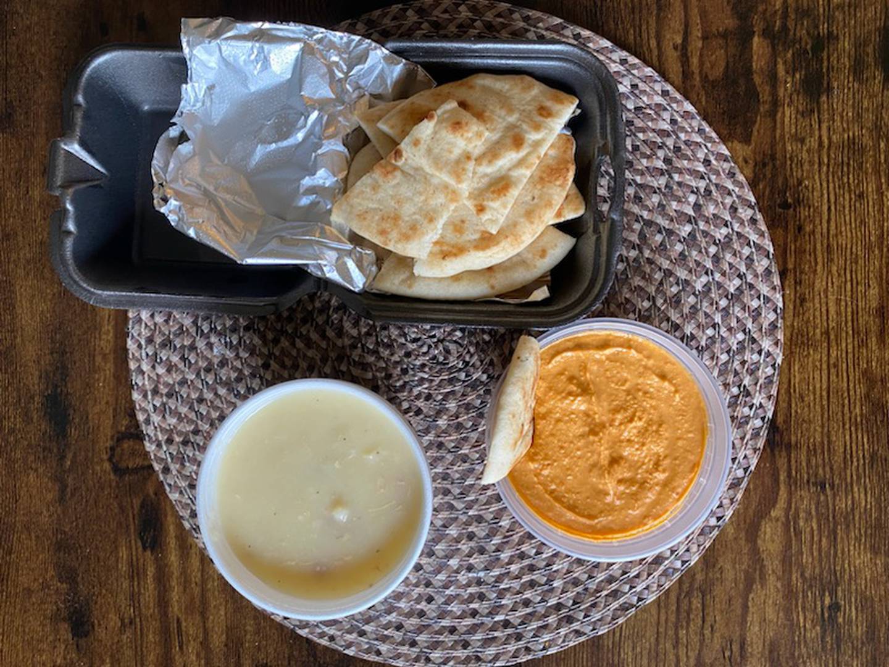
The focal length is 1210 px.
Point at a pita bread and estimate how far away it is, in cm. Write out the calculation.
Location: (482, 278)
Edges: (375, 289), (573, 246)
Size in the image = √((573 − 375)² + (289 − 246)²) = 203 px
Physical size ≈ 10.4 cm
Depth = focal length × physical size / size in the image = 1210 × 10.4 / 203 = 62.0 cm
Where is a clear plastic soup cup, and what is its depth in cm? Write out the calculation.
Location: (246, 574)
Edges: (278, 384), (318, 619)
Size in the image = √((318 − 278)² + (619 − 384)²) = 238 px
Physical size ≈ 11.6 cm
Depth = focal length × physical size / size in the image = 1210 × 11.6 / 238 = 59.0 cm
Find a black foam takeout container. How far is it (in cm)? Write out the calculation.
Location: (208, 280)
Edges: (52, 191), (621, 187)
Size in the image = √((621 − 52)² + (191 − 187)²) = 569 px
Physical size ≈ 29.1 cm
Depth = focal length × physical size / size in the image = 1210 × 29.1 / 569 = 61.9 cm
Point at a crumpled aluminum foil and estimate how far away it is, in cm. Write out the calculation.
Location: (271, 141)
Edges: (247, 262), (298, 24)
Size in the image = √((298 − 247)² + (262 − 24)²) = 243 px
Physical size ≈ 12.5 cm
Depth = focal length × physical size / size in the image = 1210 × 12.5 / 243 = 62.2 cm
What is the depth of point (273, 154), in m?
0.628
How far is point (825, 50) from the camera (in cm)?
68.2
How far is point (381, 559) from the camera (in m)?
0.591
